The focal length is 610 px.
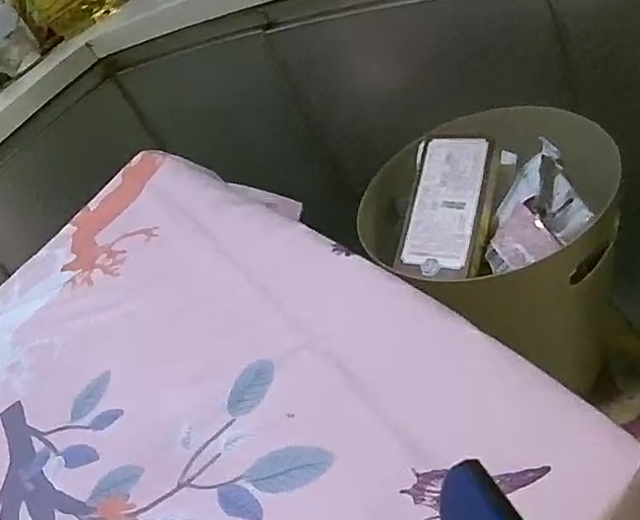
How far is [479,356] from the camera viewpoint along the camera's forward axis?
29.7 centimetres

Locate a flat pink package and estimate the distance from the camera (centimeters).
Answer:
(526, 239), 39.2 centimeters

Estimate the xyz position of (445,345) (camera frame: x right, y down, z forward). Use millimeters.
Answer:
(67, 43, 310)

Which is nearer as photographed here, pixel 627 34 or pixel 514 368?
pixel 514 368

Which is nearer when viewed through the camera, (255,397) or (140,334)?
(255,397)

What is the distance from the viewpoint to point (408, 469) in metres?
0.274

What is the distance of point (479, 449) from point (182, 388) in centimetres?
19.3

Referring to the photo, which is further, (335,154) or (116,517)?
(335,154)

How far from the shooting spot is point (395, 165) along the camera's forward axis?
51.9 cm

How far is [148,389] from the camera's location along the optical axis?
0.382 m

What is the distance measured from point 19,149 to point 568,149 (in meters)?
0.793

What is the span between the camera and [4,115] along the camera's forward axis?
83.6cm

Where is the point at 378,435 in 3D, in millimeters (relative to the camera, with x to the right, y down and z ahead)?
(31, 86, 293)

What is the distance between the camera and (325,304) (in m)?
0.367

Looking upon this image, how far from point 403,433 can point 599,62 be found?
0.424 metres

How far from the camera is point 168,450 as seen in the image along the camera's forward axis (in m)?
0.335

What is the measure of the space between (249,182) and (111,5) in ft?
1.690

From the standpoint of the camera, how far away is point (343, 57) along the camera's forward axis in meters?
0.700
